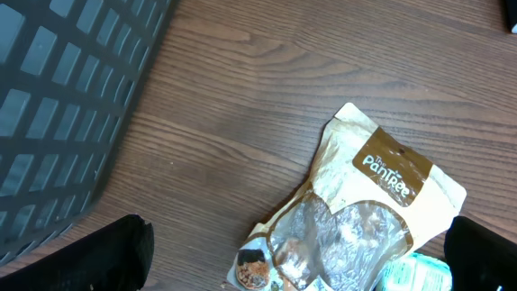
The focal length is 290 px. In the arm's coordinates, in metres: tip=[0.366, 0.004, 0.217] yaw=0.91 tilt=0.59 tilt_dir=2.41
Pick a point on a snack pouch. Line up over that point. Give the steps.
Snack pouch: pixel (376, 200)
Going straight down, the gripper lands at: (278, 187)
Gap right in the picture ≈ 0.096 m
Gap up in the picture ≈ -0.009 m
Picture right, in the arm's axes = (cos(yaw), sin(yaw)) = (cos(0.91), sin(0.91)) = (0.614, 0.790)
Picture up, in the arm's axes = (-sin(yaw), cos(yaw)) = (-0.790, 0.614)
Move = gap right × picture right + gap up × picture up = 0.096 × (0.614, 0.790) + (-0.009) × (-0.790, 0.614) = (0.066, 0.070) m
Goal = tip + move = (0.366, 0.004) + (0.066, 0.070) = (0.432, 0.074) m
Length of the move = √(0.066² + 0.070²) = 0.096 m
Lined up already (within 0.02 m)? 0.096 ≥ 0.02, so no
